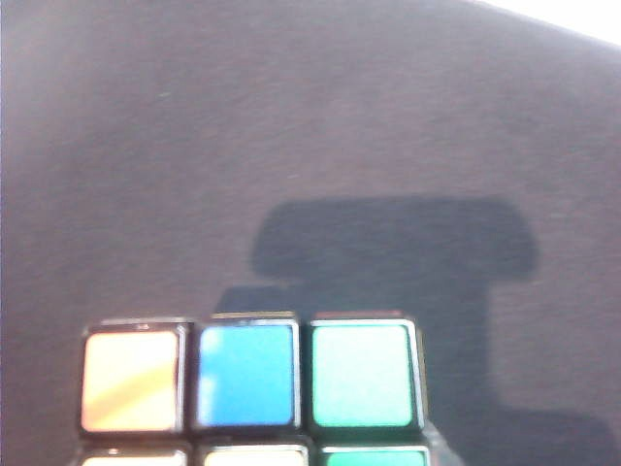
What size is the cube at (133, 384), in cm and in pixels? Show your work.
Actual size ~ 1.9 cm
Edges: (131, 434), (137, 321)
Apparent size = sqrt((137 - 131)**2 + (434 - 321)**2) = 113 px
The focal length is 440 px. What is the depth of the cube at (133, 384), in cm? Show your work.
Depth = focal length * actual size / apparent size = 440 * 1.9 / 113 = 7.4 cm
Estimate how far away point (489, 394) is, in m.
0.122
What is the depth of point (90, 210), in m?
0.155
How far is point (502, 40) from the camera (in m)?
0.144
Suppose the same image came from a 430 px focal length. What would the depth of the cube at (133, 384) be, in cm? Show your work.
Depth = focal length * actual size / apparent size = 430 * 1.9 / 113 = 7.2 cm
